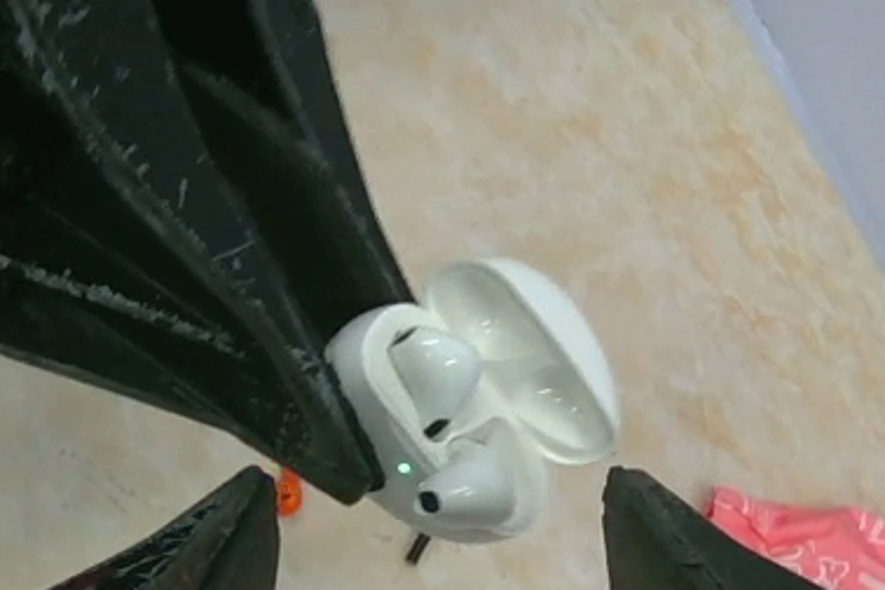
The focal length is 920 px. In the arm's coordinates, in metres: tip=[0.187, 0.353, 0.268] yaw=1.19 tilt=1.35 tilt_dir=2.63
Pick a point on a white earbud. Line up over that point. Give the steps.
White earbud: at (436, 364)
Where the gripper would land: (418, 499)
Offset right in the picture ≈ -0.004 m
Offset up in the picture ≈ 0.019 m
Picture right, in the arm's axes = (cos(yaw), sin(yaw)) = (cos(1.19), sin(1.19)) = (0.372, 0.928)
Picture up, in the arm's axes = (-sin(yaw), cos(yaw)) = (-0.928, 0.372)
Move = offset right * picture right + offset up * picture up = -0.004 * (0.372, 0.928) + 0.019 * (-0.928, 0.372) = (-0.019, 0.003) m
Target = tip + move = (0.187, 0.353) + (-0.019, 0.003) = (0.168, 0.356) m
Distance to move = sqrt((-0.019)^2 + 0.003^2) = 0.019 m
Lined up to begin with (within 0.02 m)? 0.019 < 0.02, so yes
